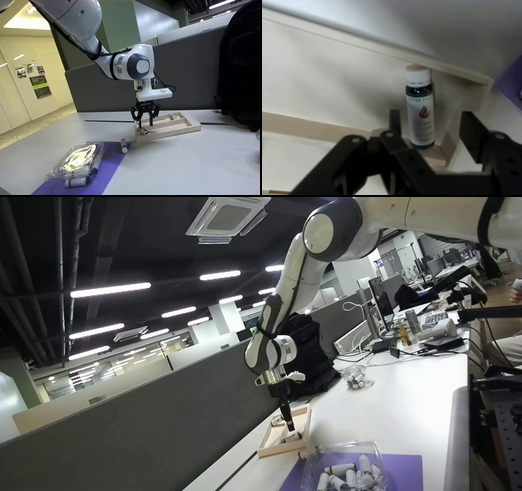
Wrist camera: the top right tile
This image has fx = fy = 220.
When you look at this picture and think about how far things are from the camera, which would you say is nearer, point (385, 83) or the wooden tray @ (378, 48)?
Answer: The wooden tray @ (378, 48)
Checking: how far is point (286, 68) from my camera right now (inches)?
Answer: 7.2 in
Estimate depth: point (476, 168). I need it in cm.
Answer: 26.4 cm
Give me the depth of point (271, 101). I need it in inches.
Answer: 7.5 in
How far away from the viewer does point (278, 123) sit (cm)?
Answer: 19.1 cm
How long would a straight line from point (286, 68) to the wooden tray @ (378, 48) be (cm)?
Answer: 8.0 cm
